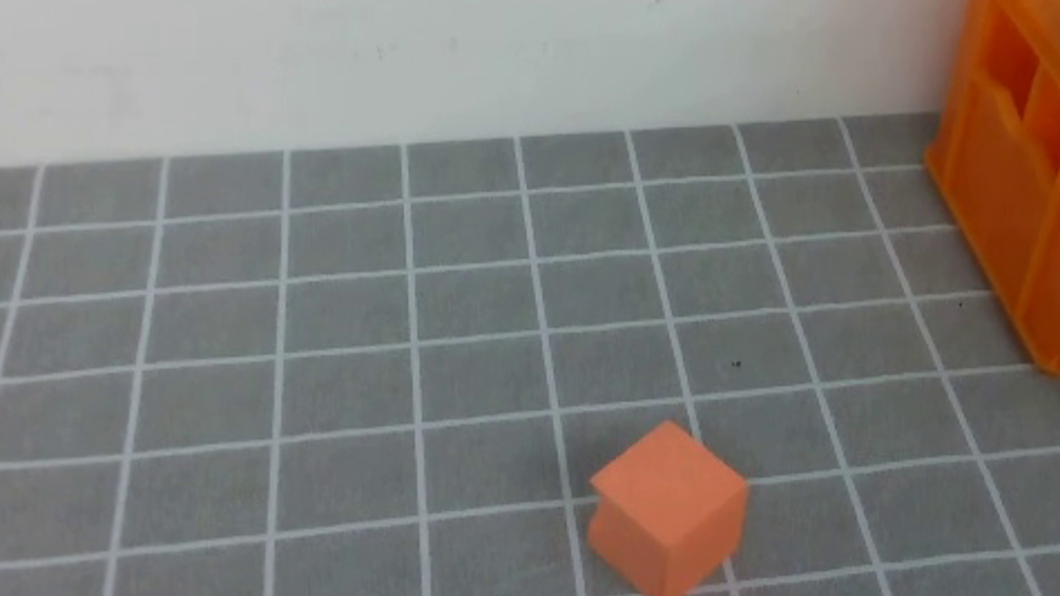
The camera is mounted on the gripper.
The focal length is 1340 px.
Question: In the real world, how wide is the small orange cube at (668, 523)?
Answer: 2.0in

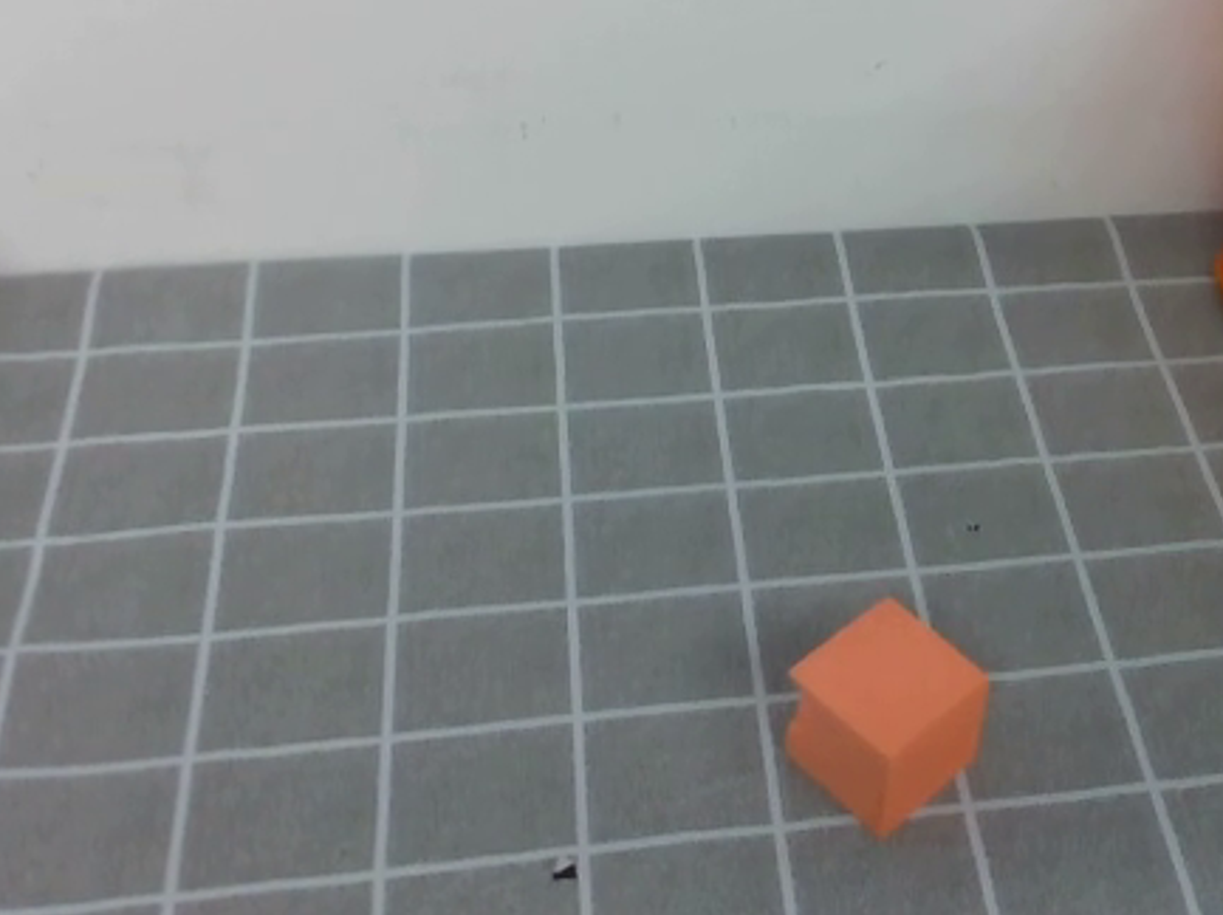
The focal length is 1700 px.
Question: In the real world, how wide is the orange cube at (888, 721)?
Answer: 2.0in

